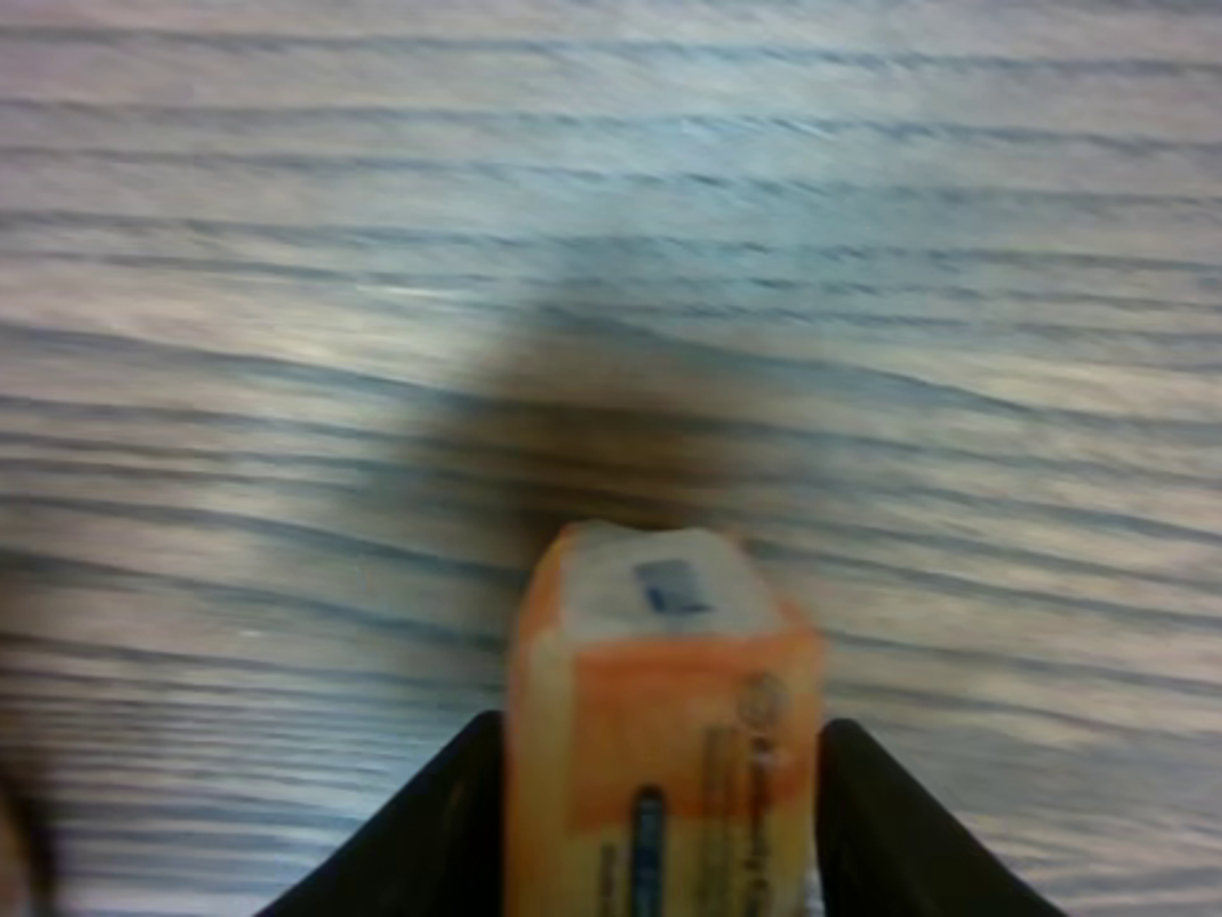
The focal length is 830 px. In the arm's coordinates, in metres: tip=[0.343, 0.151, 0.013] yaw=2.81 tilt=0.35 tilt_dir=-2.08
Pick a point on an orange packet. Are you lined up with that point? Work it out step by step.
Orange packet: pixel (668, 658)
Going straight down, the gripper lands at: (674, 758)
Error right in the image ≈ -0.002 m
Error up in the image ≈ 0.018 m
Image right, in the arm's axes = (cos(yaw), sin(yaw)) = (cos(2.81), sin(2.81)) = (-0.946, 0.326)
Image up, in the arm's axes = (-sin(yaw), cos(yaw)) = (-0.326, -0.946)
Move = error right · image right + error up · image up = -0.002 · (-0.946, 0.326) + 0.018 · (-0.326, -0.946) = (-0.004, -0.018) m
New position = tip + move = (0.343, 0.151) + (-0.004, -0.018) = (0.339, 0.133) m
Distance to move = √((-0.004)² + (-0.018)²) = 0.018 m
Lined up (within 0.02 m)? 0.018 < 0.02, so yes
